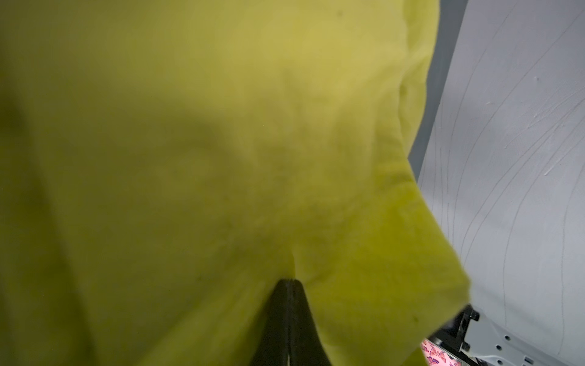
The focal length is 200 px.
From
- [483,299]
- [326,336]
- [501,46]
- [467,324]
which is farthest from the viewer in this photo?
[483,299]

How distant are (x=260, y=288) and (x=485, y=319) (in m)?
0.470

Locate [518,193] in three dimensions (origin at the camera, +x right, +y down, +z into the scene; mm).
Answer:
(553, 35, 494)

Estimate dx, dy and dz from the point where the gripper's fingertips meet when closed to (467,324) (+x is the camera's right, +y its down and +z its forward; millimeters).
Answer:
(297, 179, 247)

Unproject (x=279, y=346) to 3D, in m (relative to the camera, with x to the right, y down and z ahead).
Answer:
(-0.003, 0.047, 0.061)

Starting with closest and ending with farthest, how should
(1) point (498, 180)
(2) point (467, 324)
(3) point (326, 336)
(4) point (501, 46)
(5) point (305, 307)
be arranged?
(5) point (305, 307) → (3) point (326, 336) → (2) point (467, 324) → (4) point (501, 46) → (1) point (498, 180)

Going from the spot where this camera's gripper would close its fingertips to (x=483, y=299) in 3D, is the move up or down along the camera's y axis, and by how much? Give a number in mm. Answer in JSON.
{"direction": "down", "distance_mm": 273}

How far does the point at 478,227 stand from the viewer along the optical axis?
0.558 metres

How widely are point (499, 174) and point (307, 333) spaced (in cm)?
68.3

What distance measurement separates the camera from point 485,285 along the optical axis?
57.2cm

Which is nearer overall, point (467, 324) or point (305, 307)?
point (305, 307)

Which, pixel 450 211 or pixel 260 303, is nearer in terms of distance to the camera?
pixel 260 303

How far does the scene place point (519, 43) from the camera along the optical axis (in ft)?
1.434

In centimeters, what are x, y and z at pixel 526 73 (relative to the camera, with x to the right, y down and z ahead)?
(51.2, -21.1, 44.1)

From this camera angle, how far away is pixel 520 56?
441mm

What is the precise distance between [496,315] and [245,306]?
2.719ft

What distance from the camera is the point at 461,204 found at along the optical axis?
57.1 centimetres

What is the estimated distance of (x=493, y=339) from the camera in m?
0.332

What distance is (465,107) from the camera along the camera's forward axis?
51.8 centimetres

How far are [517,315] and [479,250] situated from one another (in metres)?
0.174

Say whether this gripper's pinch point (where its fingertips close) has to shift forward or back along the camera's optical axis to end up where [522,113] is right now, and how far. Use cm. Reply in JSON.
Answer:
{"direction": "forward", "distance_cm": 36.5}

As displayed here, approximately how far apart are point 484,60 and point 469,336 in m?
0.543

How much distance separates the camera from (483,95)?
1.613 ft

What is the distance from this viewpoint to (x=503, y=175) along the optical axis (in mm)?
504

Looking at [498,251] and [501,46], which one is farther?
[498,251]

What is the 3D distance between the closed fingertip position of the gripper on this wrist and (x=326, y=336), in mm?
35

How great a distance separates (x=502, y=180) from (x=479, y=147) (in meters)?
0.092
